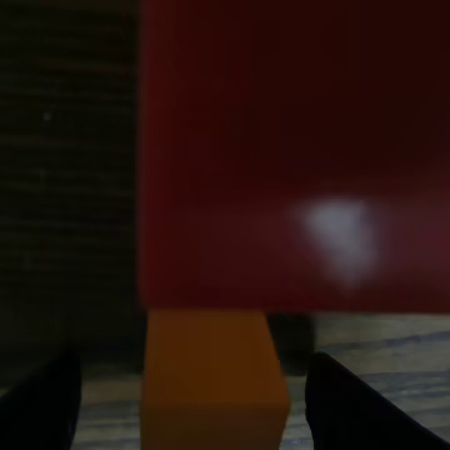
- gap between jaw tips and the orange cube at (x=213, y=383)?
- 1.2 inches
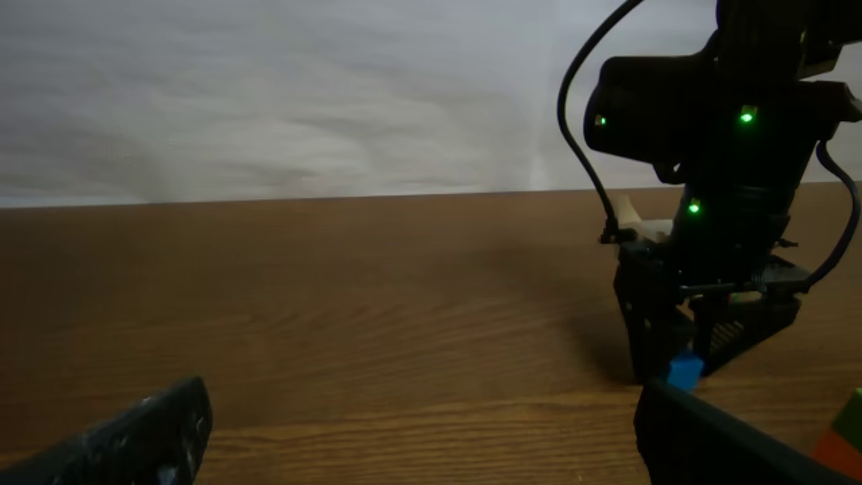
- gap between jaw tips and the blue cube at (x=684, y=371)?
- 11.4 inches
